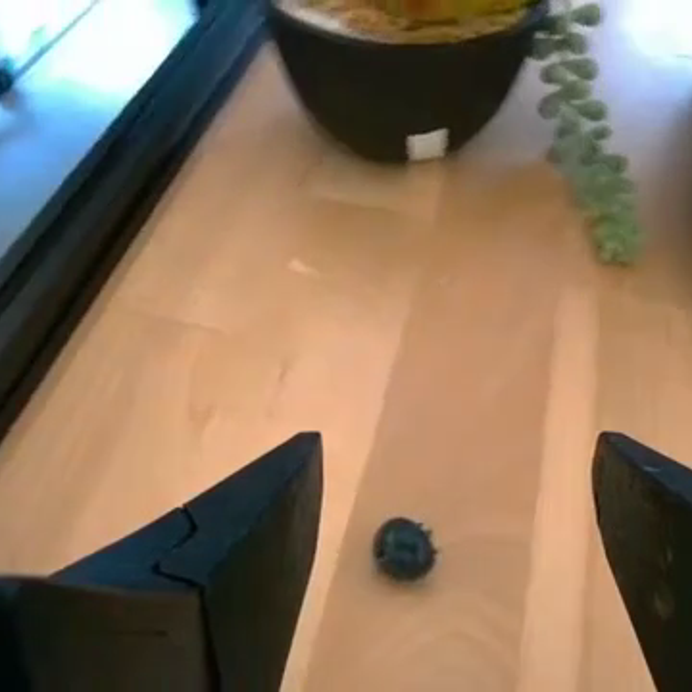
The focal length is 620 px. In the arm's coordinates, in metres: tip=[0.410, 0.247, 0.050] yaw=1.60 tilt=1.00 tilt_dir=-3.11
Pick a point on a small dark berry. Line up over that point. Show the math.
Small dark berry: pixel (400, 550)
Going straight down, the gripper lands at: (446, 565)
Offset right in the picture: about -0.011 m
Offset up in the picture: about 0.001 m
Picture right, in the arm's axes = (cos(yaw), sin(yaw)) = (cos(1.60), sin(1.60)) = (-0.029, 1.000)
Picture up, in the arm's axes = (-sin(yaw), cos(yaw)) = (-1.000, -0.029)
Move = offset right * picture right + offset up * picture up = -0.011 * (-0.029, 1.000) + 0.001 * (-1.000, -0.029) = (-0.001, -0.011) m
Target = tip + move = (0.410, 0.247) + (-0.001, -0.011) = (0.409, 0.236) m
Distance to move = sqrt((-0.001)^2 + (-0.011)^2) = 0.011 m
Lined up before moving (within 0.02 m)? 0.011 < 0.02, so yes
